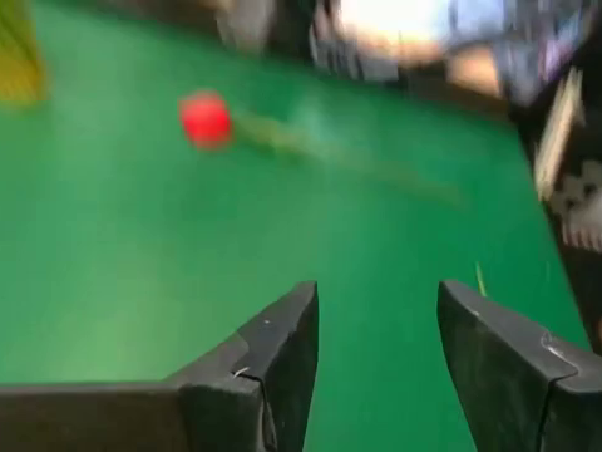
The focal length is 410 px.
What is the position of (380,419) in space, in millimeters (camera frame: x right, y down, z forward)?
(63, 153, 313)

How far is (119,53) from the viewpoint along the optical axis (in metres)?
0.46

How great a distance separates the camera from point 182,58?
1.566 feet

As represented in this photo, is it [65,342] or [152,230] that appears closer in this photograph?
[65,342]

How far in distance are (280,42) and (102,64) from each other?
0.20 meters

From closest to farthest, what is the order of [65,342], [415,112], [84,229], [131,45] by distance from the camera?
[65,342], [84,229], [131,45], [415,112]

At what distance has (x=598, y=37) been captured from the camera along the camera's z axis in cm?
45.6

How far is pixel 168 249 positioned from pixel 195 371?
0.979ft

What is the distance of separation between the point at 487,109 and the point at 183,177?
457 mm

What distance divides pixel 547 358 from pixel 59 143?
0.41 m

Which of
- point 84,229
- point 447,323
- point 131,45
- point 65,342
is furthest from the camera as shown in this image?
point 131,45

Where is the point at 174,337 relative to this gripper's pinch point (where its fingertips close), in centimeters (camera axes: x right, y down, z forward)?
(-11.4, 6.2, 20.3)

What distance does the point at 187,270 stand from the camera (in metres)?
0.34

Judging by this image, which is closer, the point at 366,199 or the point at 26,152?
the point at 26,152

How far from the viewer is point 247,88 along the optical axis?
0.48 meters

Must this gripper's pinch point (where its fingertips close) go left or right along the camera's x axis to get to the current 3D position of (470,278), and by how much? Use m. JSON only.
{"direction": "right", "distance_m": 0.160}

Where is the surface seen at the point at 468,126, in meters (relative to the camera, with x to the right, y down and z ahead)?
(0.242, -0.144, 0.566)

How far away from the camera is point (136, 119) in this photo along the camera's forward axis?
412mm

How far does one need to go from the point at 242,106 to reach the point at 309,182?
0.393ft

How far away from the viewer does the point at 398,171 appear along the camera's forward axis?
0.47m

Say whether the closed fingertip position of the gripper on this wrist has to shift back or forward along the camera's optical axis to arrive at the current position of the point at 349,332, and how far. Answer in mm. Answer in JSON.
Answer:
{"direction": "forward", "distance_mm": 240}

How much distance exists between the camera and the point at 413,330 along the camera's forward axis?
36.3 centimetres

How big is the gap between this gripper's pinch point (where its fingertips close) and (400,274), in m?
0.30

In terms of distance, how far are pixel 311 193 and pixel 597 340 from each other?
35.4 cm

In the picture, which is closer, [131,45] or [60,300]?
[60,300]

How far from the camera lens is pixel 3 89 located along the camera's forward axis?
14.80 inches

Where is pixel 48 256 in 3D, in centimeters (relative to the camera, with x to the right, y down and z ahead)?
(-18.7, 2.3, 32.0)
